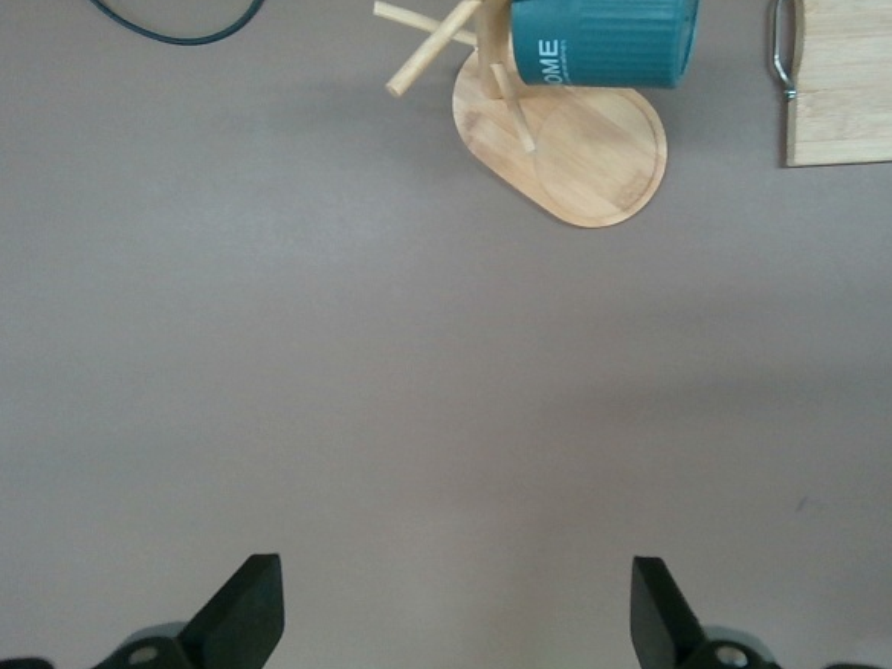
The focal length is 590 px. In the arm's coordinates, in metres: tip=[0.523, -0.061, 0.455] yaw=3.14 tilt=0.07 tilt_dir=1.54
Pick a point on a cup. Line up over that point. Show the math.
Cup: pixel (604, 38)
Going straight down, the gripper lands at: (484, 360)
Offset right in the picture ≈ 0.078 m
Offset up in the picture ≈ 0.219 m
Picture right, in the arm's axes = (cos(yaw), sin(yaw)) = (cos(3.14), sin(3.14)) = (-1.000, 0.002)
Picture up, in the arm's axes = (-sin(yaw), cos(yaw)) = (-0.002, -1.000)
Move = offset right · picture right + offset up · picture up = 0.078 · (-1.000, 0.002) + 0.219 · (-0.002, -1.000) = (-0.078, -0.219) m
Target = tip + move = (0.523, -0.061) + (-0.078, -0.219) = (0.445, -0.280) m
Length of the move = √((-0.078)² + (-0.219)²) = 0.232 m
Lined up before the move (within 0.02 m)? 0.232 ≥ 0.02, so no
